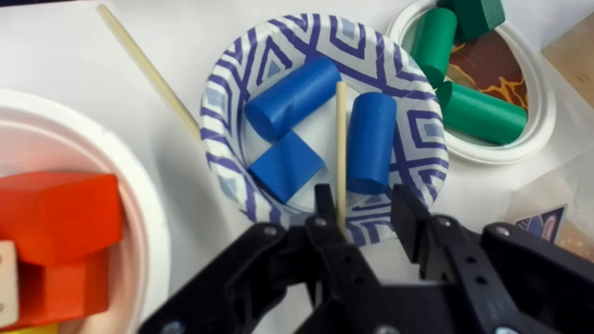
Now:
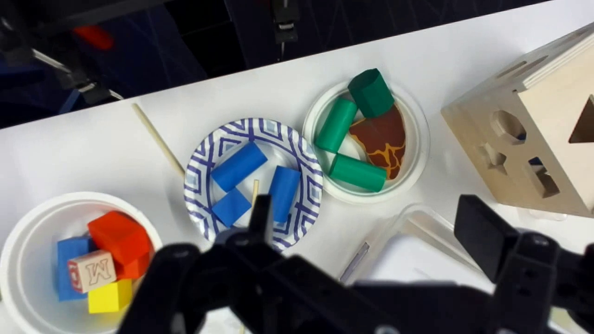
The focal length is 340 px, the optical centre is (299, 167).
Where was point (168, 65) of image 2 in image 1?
hidden
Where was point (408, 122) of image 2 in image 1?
[517, 53]
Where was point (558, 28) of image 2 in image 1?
out of view
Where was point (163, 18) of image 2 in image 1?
hidden
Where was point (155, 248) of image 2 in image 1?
[143, 217]
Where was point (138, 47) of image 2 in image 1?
hidden
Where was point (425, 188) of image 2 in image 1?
[560, 150]
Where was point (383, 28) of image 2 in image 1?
hidden
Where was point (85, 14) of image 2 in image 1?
out of view
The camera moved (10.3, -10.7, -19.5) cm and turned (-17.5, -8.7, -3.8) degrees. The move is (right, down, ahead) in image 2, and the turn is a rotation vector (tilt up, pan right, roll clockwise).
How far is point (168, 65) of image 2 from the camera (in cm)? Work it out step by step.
In image 1: hidden, so can't triangulate
Depth ≈ 118.3 cm
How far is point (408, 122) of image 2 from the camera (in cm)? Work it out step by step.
In image 1: (517, 53)
Lens distortion: small
Without the rotation = (517, 53) rotated by (17.5, 8.7, 3.8) degrees = (663, -85)
Shift in x = 663 − 408 = 255 px
Pixels from centre = 663 − 299 = 364 px
Depth = (focal length × move right − pixels from centre × move ahead) ÷ shift = (340 × 10.3 − 364 × (-19.5)) ÷ 255 = (3502 − (-7098)) ÷ 255 = 10600 ÷ 255 = 41.6 cm
